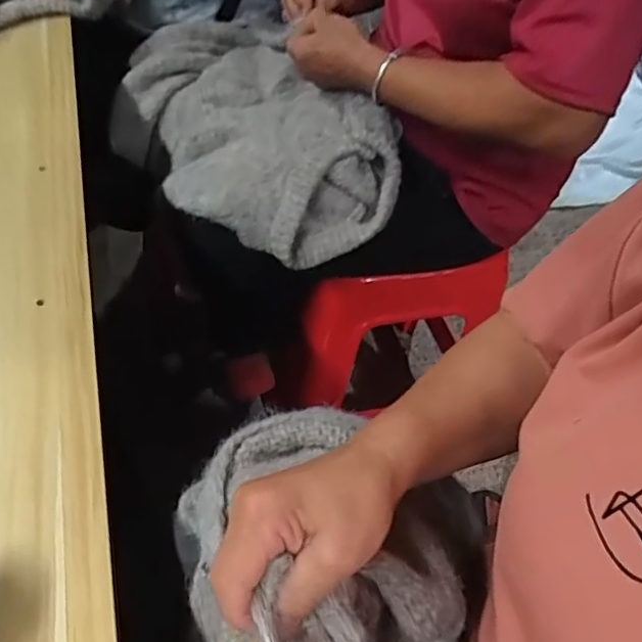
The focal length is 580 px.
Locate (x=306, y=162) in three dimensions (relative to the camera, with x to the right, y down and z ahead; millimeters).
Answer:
(-19, -172, 671)

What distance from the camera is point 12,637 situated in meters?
0.286

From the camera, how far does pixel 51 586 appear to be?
1.016 ft

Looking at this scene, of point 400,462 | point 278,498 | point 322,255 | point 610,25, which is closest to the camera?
point 278,498

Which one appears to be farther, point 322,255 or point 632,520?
point 322,255

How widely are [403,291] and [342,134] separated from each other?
0.261 m

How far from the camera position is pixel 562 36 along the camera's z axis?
55.5 cm

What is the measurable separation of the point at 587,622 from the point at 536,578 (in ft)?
0.093

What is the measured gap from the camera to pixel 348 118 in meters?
0.706

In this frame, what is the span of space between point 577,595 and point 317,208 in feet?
1.730

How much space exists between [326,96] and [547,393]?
54.2 centimetres

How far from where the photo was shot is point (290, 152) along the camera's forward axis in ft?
2.279

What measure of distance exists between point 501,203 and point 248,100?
34.8 centimetres

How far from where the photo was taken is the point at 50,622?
0.298 meters

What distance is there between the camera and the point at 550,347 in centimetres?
33.1

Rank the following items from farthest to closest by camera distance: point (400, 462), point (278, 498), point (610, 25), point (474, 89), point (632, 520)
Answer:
point (474, 89) > point (610, 25) > point (400, 462) > point (278, 498) > point (632, 520)

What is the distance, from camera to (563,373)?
0.303 m

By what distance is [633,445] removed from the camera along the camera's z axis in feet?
0.779

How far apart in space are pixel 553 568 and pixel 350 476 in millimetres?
94

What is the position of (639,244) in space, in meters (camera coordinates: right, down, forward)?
(0.137, -0.031, 0.273)

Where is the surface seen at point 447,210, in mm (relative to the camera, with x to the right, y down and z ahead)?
(165, -143, 820)

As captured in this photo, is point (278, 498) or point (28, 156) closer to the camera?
point (278, 498)

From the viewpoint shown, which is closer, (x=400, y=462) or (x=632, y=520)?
(x=632, y=520)
